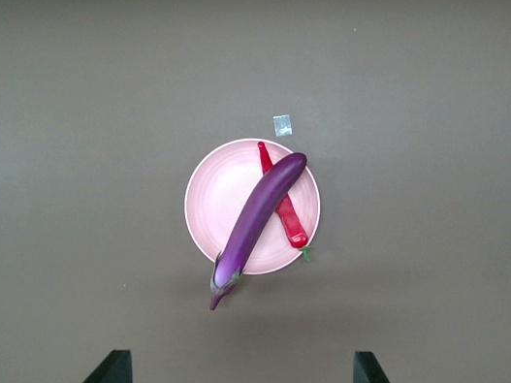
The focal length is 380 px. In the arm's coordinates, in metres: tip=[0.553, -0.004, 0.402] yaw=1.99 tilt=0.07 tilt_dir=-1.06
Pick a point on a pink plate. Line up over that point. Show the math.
Pink plate: at (224, 178)
Spot straight below the gripper: (279, 234)
Error right in the picture ~ -0.081 m
Error up in the picture ~ 0.083 m
Picture right, in the arm's axes = (cos(yaw), sin(yaw)) = (cos(1.99), sin(1.99)) = (-0.407, 0.913)
Picture up, in the arm's axes = (-sin(yaw), cos(yaw)) = (-0.913, -0.407)
Move = error right * picture right + error up * picture up = -0.081 * (-0.407, 0.913) + 0.083 * (-0.913, -0.407) = (-0.043, -0.108) m
Goal = tip + move = (0.553, -0.004) + (-0.043, -0.108) = (0.510, -0.112) m
Length of the move = sqrt((-0.043)**2 + (-0.108)**2) = 0.116 m
Already lined up (within 0.02 m)? 0.116 >= 0.02, so no
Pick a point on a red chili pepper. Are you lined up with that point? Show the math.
Red chili pepper: at (296, 233)
Spot straight below the gripper: (279, 234)
Error right in the picture ~ 0.024 m
Error up in the picture ~ 0.005 m
Picture right, in the arm's axes = (cos(yaw), sin(yaw)) = (cos(1.99), sin(1.99)) = (-0.407, 0.913)
Picture up, in the arm's axes = (-sin(yaw), cos(yaw)) = (-0.913, -0.407)
Move = error right * picture right + error up * picture up = 0.024 * (-0.407, 0.913) + 0.005 * (-0.913, -0.407) = (-0.014, 0.020) m
Goal = tip + move = (0.553, -0.004) + (-0.014, 0.020) = (0.539, 0.016) m
Length of the move = sqrt((-0.014)**2 + 0.020**2) = 0.024 m
Lined up (within 0.02 m)? 0.024 >= 0.02, so no
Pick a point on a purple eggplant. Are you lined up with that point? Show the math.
Purple eggplant: at (278, 179)
Spot straight below the gripper: (279, 234)
Error right in the picture ~ 0.002 m
Error up in the picture ~ 0.080 m
Picture right, in the arm's axes = (cos(yaw), sin(yaw)) = (cos(1.99), sin(1.99)) = (-0.407, 0.913)
Picture up, in the arm's axes = (-sin(yaw), cos(yaw)) = (-0.913, -0.407)
Move = error right * picture right + error up * picture up = 0.002 * (-0.407, 0.913) + 0.080 * (-0.913, -0.407) = (-0.074, -0.031) m
Goal = tip + move = (0.553, -0.004) + (-0.074, -0.031) = (0.479, -0.035) m
Length of the move = sqrt((-0.074)**2 + (-0.031)**2) = 0.080 m
Lined up (within 0.02 m)? 0.080 >= 0.02, so no
